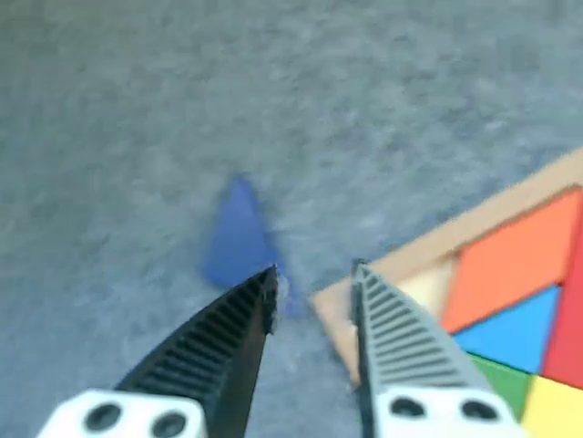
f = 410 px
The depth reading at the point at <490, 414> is 7 cm.
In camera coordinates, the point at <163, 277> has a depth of 19 cm.
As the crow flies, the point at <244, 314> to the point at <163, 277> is 9 cm.
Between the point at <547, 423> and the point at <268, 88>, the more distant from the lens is the point at <268, 88>.
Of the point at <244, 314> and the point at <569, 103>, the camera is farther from the point at <569, 103>.
